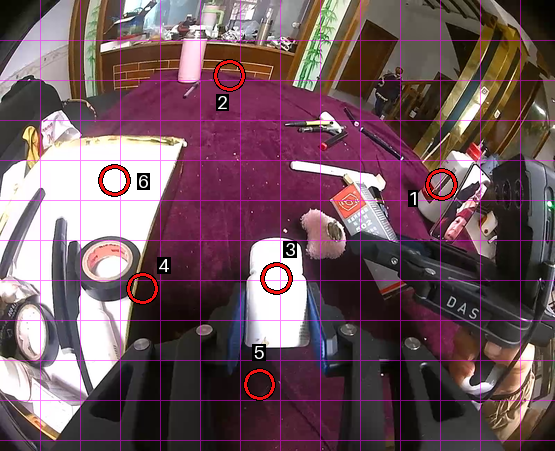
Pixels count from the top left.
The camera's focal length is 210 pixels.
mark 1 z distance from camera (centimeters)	31
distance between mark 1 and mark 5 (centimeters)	42
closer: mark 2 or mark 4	mark 4
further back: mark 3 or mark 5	mark 5
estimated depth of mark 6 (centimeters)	20
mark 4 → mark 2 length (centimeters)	70
